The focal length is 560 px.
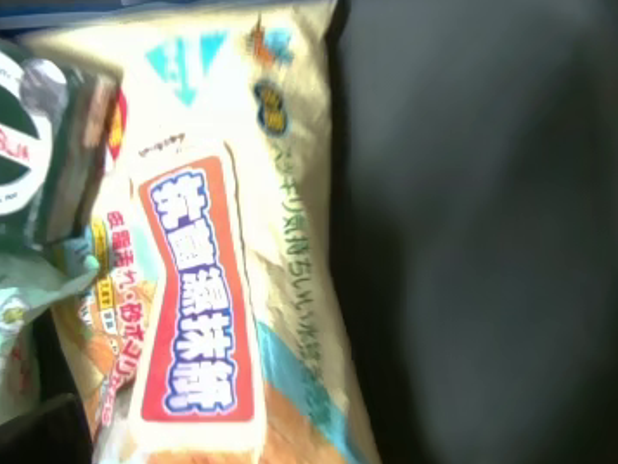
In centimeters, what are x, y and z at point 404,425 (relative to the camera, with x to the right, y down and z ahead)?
(4.0, 8.0, 23.0)

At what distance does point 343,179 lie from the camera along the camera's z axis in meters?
0.231

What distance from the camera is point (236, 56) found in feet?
0.641

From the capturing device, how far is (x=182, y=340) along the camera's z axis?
0.186m

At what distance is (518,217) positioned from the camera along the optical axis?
0.235 m

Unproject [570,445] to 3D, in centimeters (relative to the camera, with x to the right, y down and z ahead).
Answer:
(10.8, 8.9, 22.4)

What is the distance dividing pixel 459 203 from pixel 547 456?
0.111m

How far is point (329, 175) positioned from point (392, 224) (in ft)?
0.136

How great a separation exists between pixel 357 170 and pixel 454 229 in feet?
0.158

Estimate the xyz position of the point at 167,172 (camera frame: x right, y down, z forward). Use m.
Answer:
(-0.047, -0.020, 0.193)

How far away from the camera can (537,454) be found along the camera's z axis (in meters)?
0.225

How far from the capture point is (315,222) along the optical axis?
0.635ft

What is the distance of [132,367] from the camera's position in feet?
0.642

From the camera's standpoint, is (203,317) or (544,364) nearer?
(203,317)

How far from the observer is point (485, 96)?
23.8 centimetres

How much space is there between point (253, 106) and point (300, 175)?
2.8 centimetres

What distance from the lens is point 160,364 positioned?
0.615ft

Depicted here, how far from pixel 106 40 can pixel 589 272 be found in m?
0.213

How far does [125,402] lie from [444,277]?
131mm

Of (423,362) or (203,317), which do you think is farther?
(423,362)
